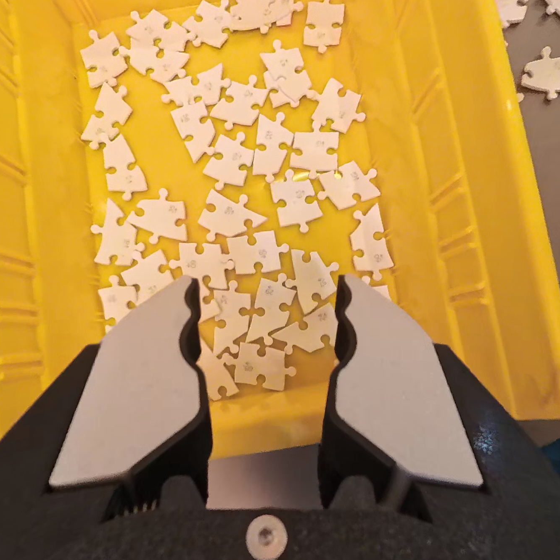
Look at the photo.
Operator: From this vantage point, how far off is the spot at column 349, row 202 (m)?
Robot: About 0.218 meters from the camera.
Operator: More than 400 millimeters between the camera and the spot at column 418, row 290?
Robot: No.
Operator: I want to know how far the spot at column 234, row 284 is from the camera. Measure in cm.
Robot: About 20.8 centimeters from the camera.
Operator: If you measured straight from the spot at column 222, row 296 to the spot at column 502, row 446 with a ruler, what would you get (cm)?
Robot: 16.5 centimeters
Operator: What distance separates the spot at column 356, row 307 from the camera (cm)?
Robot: 10.5 centimeters from the camera.
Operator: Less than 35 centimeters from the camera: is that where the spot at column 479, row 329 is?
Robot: Yes.
